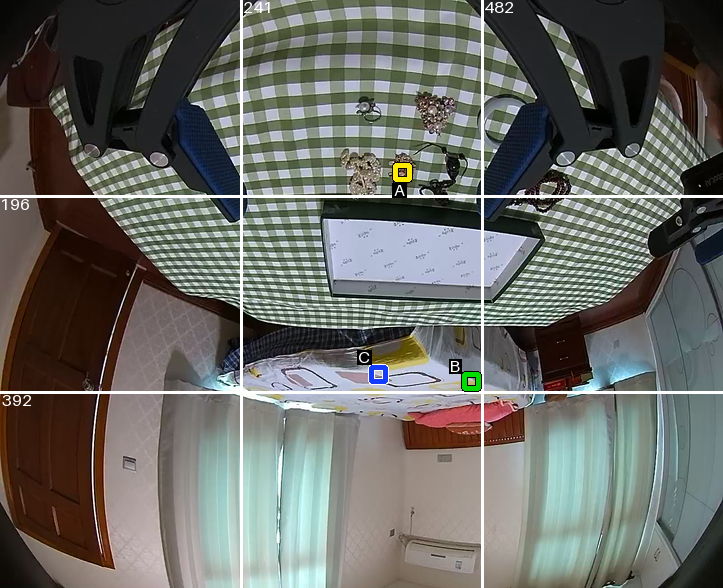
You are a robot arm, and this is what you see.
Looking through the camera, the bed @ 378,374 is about ninety-six centimetres away.
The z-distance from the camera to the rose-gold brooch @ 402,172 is thirty-one centimetres.
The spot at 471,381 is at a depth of one hundred five centimetres.
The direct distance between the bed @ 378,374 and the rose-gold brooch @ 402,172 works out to seventy-eight centimetres.
